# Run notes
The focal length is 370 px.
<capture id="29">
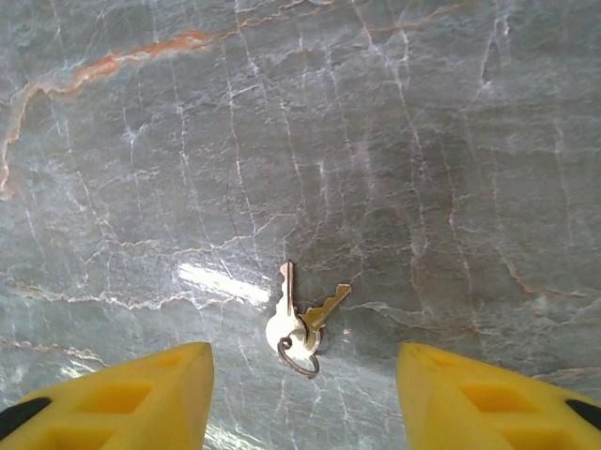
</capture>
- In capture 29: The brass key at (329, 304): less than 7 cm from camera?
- Nope
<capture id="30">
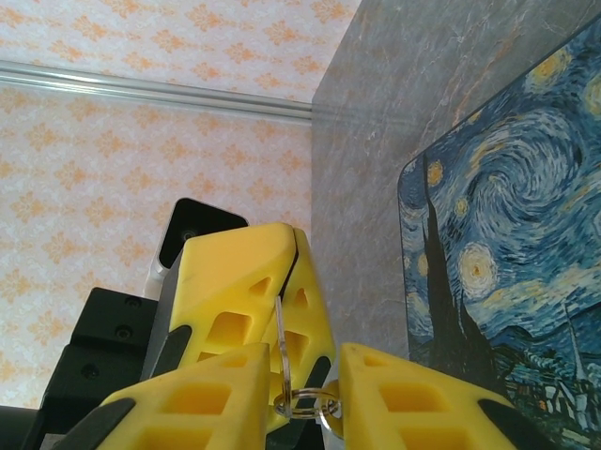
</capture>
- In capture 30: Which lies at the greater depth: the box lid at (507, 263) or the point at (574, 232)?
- The box lid at (507, 263)
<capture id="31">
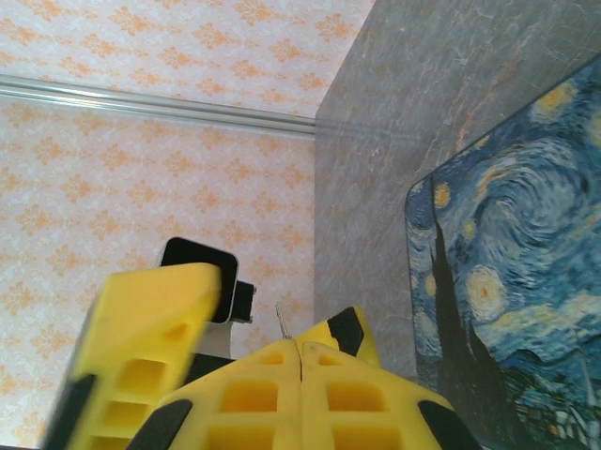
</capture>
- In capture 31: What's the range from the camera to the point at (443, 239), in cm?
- 18.3 cm
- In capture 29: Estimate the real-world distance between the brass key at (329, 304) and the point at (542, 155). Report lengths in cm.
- 7.1 cm
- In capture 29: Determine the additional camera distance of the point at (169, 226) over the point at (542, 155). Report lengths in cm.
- 3.4 cm
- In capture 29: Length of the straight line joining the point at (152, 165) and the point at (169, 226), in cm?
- 2.2 cm
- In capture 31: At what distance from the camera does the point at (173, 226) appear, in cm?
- 73.5 cm
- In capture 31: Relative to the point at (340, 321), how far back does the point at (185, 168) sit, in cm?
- 63.2 cm
